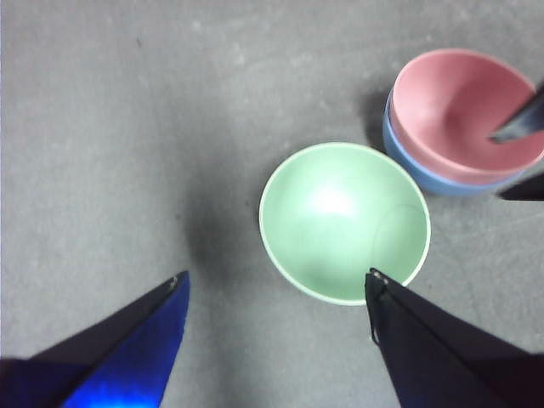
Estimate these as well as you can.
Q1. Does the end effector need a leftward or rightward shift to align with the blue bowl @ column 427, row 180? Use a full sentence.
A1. Compared with the jaws, the blue bowl @ column 427, row 180 is off to the right.

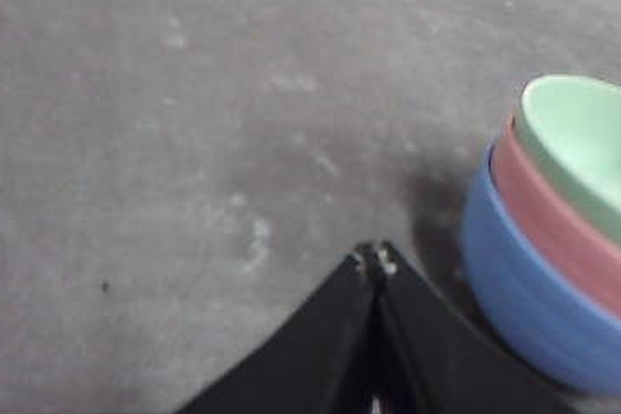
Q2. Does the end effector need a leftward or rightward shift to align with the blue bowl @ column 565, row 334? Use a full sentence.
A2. Compared with the jaws, the blue bowl @ column 565, row 334 is off to the right.

